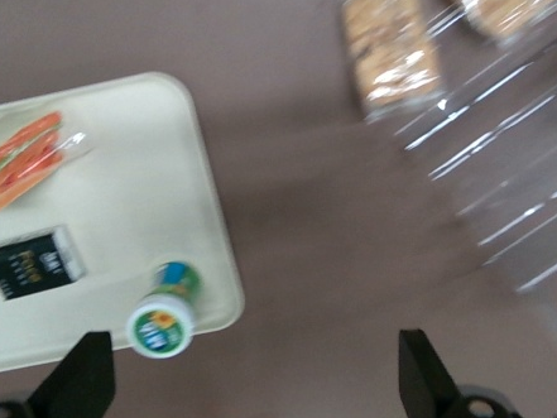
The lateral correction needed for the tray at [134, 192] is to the left.
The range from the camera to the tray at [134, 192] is 466 mm.
